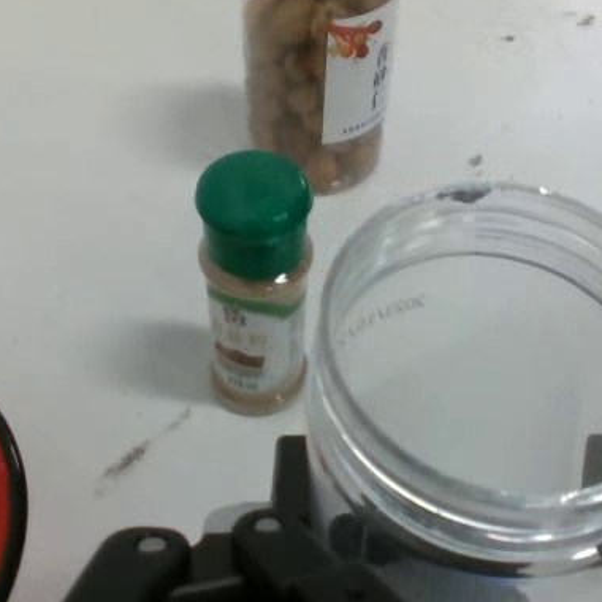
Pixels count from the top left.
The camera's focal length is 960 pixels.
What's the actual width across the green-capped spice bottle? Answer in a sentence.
The green-capped spice bottle has a width of 1.3 in.
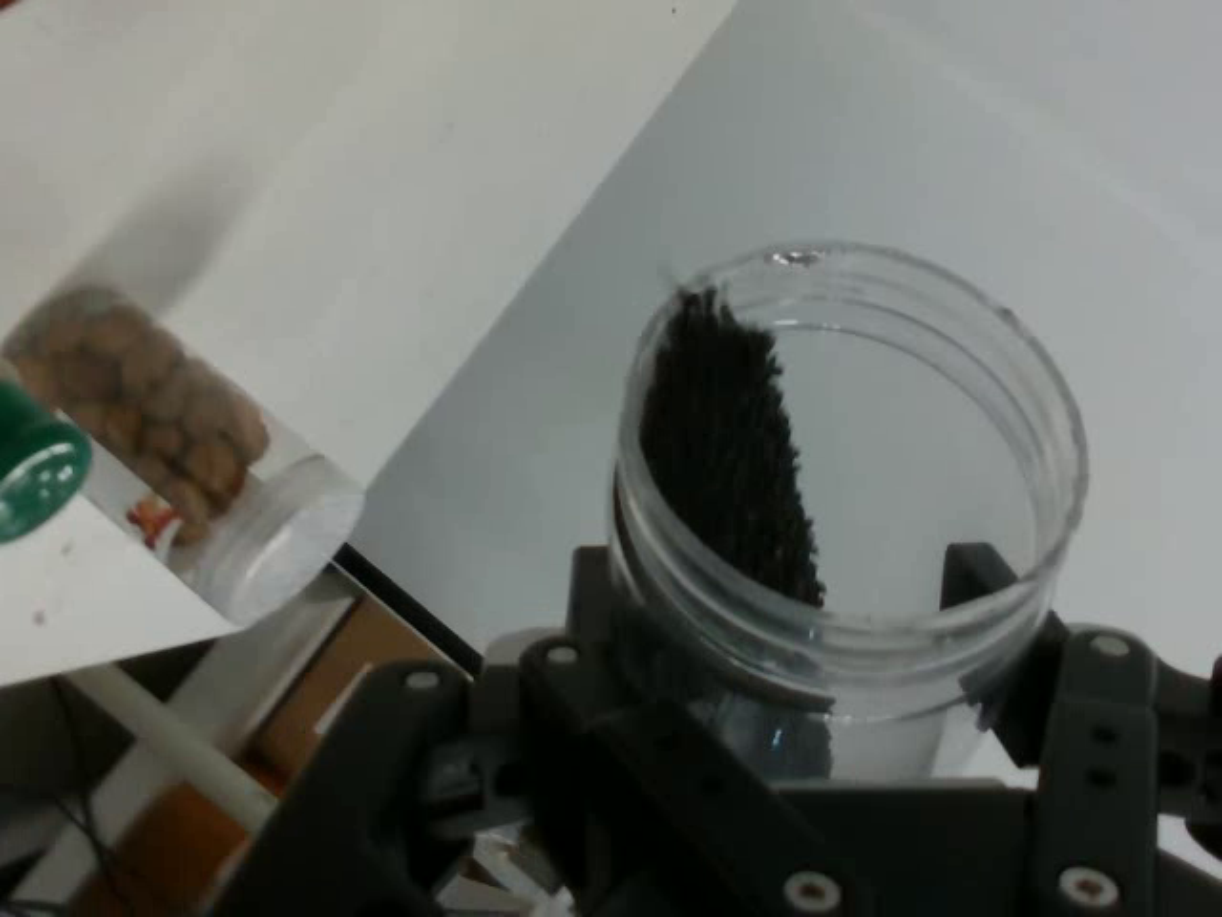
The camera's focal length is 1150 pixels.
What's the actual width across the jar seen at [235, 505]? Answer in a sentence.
The jar seen at [235, 505] has a width of 2.4 in.
